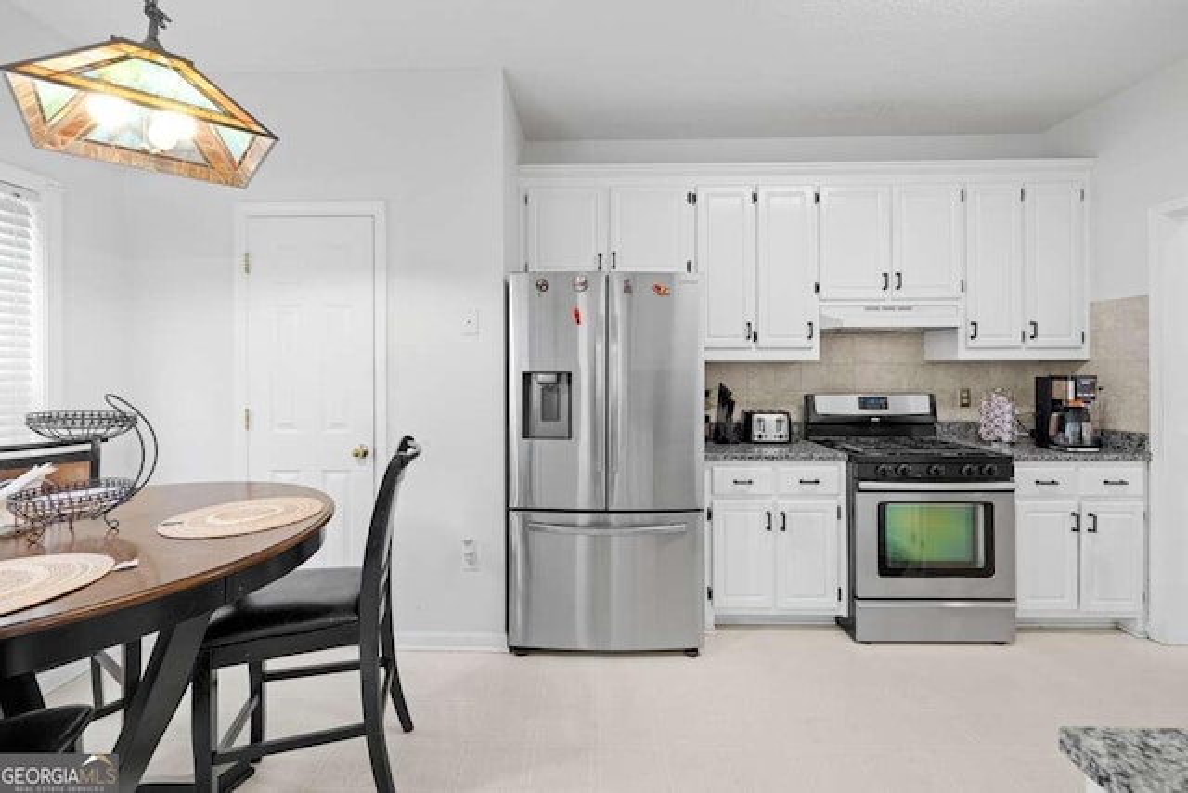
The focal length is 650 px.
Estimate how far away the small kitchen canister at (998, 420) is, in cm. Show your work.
Endpoints: (998, 389), (998, 443)
Physical size ≈ 30.3 cm
Size in the image = 443 − 389 = 54 px
Distance from the camera = focal length × physical size / size in the image = 650 × 30.3 / 54 = 364.7 cm
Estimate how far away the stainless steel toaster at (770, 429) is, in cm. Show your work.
Endpoints: (742, 427), (792, 427)
Physical size ≈ 29.0 cm
Size in the image = 792 − 742 = 50 px
Distance from the camera = focal length × physical size / size in the image = 650 × 29.0 / 50 = 377.0 cm
